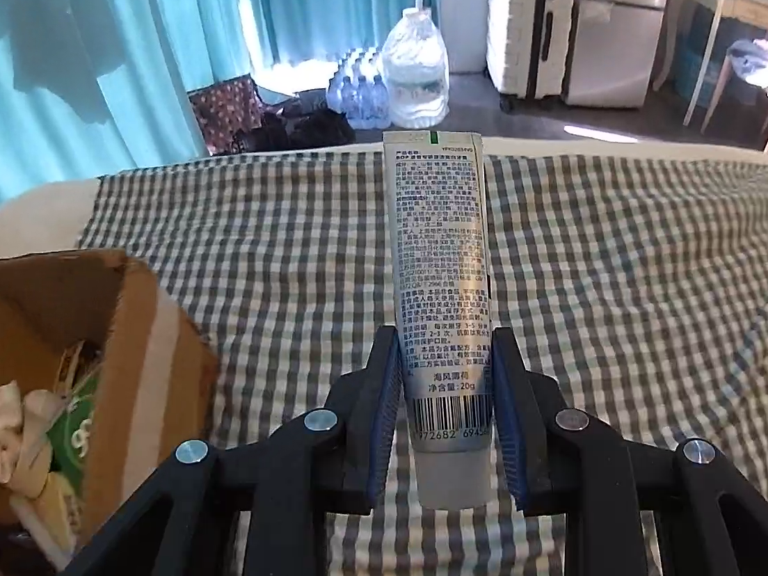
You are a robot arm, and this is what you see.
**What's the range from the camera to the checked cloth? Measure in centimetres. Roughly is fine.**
Approx. 40 centimetres

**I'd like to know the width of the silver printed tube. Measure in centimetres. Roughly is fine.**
Approx. 3 centimetres

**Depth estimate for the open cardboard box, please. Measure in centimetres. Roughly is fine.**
Approx. 22 centimetres

